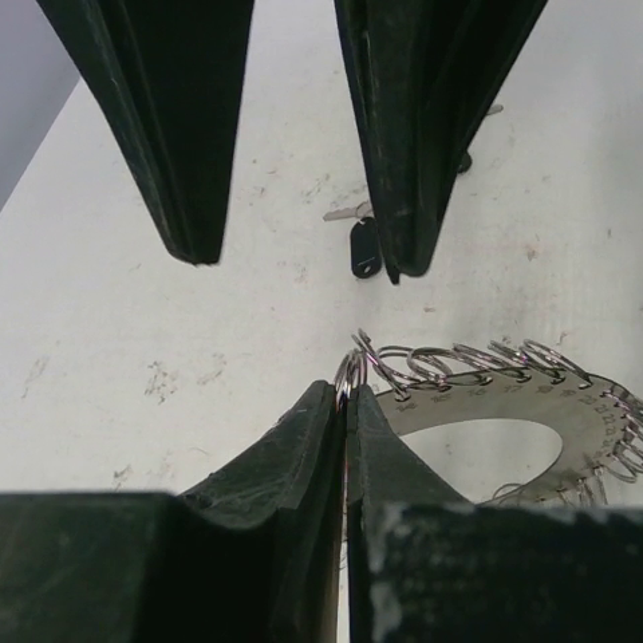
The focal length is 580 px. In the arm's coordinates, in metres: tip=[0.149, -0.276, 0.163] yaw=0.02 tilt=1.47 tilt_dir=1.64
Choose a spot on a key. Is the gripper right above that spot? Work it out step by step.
Key: pixel (365, 247)
Spot straight below the gripper: (488, 531)
Gap right in the image ≈ -0.061 m
Gap up in the image ≈ 0.185 m
Image right, in the arm's axes = (cos(yaw), sin(yaw)) = (cos(0.02), sin(0.02)) = (1.000, 0.020)
Image up, in the arm's axes = (-sin(yaw), cos(yaw)) = (-0.020, 1.000)
Move = gap right × image right + gap up × image up = -0.061 × (1.000, 0.020) + 0.185 × (-0.020, 1.000) = (-0.065, 0.184) m
Goal = tip + move = (0.149, -0.276) + (-0.065, 0.184) = (0.084, -0.092) m
Distance to move = √((-0.065)² + 0.184²) = 0.195 m
Lined up (within 0.02 m)? 0.195 ≥ 0.02, so no
